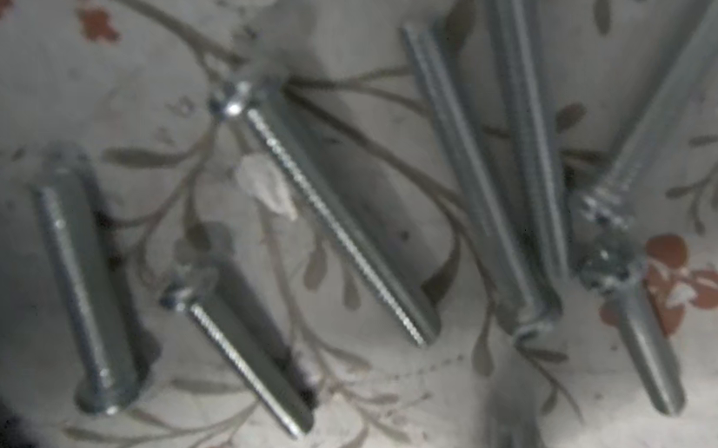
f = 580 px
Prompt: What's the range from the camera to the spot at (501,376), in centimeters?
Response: 9 centimeters

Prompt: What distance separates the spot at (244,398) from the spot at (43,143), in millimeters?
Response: 45 millimeters

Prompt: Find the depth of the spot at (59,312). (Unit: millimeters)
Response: 99 millimeters

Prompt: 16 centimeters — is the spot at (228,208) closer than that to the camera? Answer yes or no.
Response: yes

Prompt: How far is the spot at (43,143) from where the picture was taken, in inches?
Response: 3 inches

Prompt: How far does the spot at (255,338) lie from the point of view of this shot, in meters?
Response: 0.10 meters

